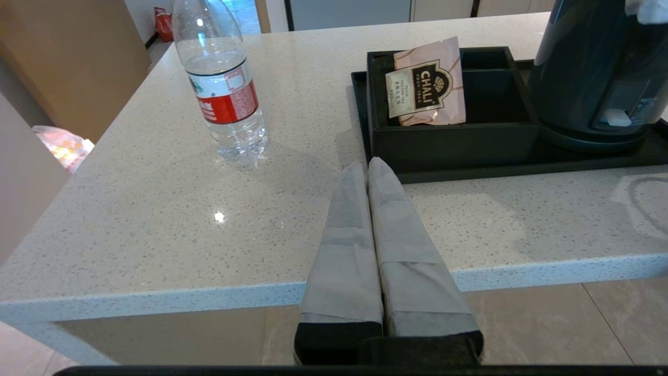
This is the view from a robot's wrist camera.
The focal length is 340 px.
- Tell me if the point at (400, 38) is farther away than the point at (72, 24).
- No
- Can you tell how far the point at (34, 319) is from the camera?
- 30.8 cm
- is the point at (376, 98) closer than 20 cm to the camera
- No
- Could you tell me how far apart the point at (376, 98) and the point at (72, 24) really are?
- 212.1 cm
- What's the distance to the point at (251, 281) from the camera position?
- 29.6 cm
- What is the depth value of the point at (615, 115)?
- 33.5 cm
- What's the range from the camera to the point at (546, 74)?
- 36.9 cm
